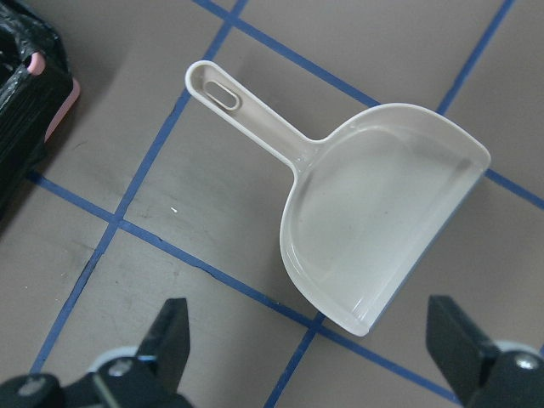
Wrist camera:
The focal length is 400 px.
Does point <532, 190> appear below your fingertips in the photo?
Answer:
No.
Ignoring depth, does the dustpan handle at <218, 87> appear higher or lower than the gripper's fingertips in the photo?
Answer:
In the photo, the dustpan handle at <218, 87> appears higher than the gripper's fingertips.
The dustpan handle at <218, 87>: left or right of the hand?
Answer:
The dustpan handle at <218, 87>? left.
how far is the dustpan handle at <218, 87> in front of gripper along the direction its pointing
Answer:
26.2 cm from the fingertips.
